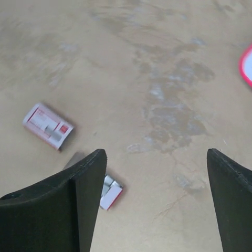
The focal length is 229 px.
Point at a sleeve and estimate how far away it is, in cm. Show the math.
Location: (47, 125)
Edges: (39, 136), (56, 113)
Span in the image = √((56 − 39)² + (136 − 113)²) = 29 px
Actual span ≈ 4.0 cm
Depth = focal length × actual span / span in the image = 229 × 4.0 / 29 = 31.6 cm
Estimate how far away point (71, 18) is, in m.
0.367
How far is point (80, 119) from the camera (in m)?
0.337
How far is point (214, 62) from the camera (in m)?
0.345
